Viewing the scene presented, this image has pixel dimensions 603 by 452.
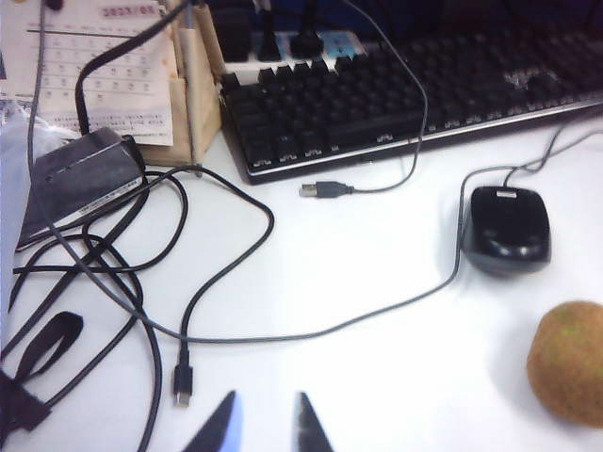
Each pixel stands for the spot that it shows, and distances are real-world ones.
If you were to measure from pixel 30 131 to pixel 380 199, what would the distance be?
28.0cm

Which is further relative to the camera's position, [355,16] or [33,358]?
[355,16]

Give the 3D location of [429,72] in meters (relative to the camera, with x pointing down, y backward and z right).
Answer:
(-0.165, -0.458, 0.128)

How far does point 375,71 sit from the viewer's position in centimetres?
45.9

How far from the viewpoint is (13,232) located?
0.267 m

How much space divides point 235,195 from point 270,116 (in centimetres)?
8.6

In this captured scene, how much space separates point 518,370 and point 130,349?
0.245m

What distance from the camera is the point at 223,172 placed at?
0.399m

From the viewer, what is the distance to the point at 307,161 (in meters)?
0.385

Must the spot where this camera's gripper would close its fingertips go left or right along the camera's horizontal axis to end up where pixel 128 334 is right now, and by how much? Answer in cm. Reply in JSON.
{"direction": "left", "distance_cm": 10.9}

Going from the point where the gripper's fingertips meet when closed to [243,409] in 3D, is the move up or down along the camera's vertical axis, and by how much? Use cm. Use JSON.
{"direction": "down", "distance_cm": 6.8}

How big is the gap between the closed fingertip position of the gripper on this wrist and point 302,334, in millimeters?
193

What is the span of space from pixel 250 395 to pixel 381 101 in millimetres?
301

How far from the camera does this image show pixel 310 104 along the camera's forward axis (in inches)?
16.44

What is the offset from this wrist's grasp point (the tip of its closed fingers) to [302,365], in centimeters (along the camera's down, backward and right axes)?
(4.9, -17.4, 0.5)

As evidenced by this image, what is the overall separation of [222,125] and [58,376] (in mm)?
276

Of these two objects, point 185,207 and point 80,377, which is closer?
point 80,377

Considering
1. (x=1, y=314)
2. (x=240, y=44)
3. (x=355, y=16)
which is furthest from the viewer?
(x=355, y=16)

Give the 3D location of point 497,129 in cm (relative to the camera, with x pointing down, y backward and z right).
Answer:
(-10.0, -43.8, 19.1)

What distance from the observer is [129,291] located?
301 mm

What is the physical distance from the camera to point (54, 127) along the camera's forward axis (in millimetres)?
333

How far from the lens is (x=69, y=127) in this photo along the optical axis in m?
0.336

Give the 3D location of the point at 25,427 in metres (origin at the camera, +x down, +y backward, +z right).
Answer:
(0.110, -0.234, -0.156)

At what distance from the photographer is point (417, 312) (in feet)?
0.980

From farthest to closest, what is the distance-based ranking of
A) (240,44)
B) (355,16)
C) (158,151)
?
(355,16) → (240,44) → (158,151)

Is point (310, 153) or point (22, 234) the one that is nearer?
point (22, 234)

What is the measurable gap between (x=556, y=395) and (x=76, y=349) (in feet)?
0.927
